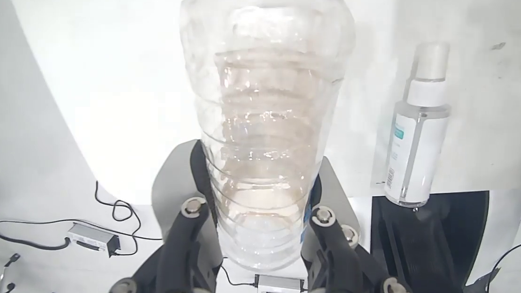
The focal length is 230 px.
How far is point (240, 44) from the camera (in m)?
0.07
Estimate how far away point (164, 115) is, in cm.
23.1
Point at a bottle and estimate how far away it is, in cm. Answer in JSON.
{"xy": [422, 115], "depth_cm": 17.3}
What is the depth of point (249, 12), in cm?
6.2
